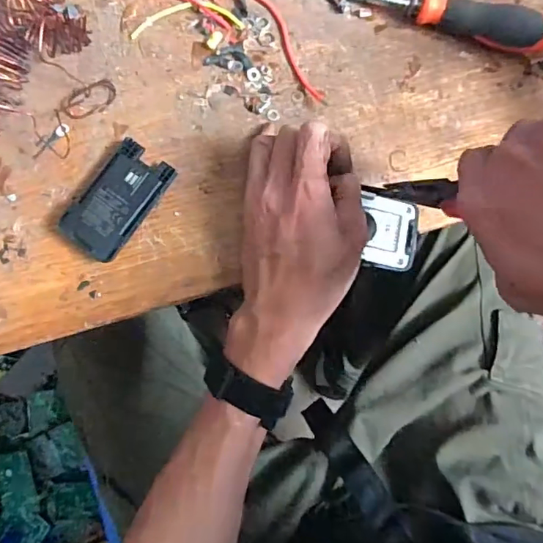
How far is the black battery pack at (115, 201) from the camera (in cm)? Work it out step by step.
Opposite edges: (143, 148), (68, 243)
Actual size ~ 9.4 cm
Size in the image = sqrt((143 - 68)**2 + (243 - 148)**2) = 121 px
Focal length ~ 490 px
Depth = focal length * actual size / size in the image = 490 * 9.4 / 121 = 38.1 cm
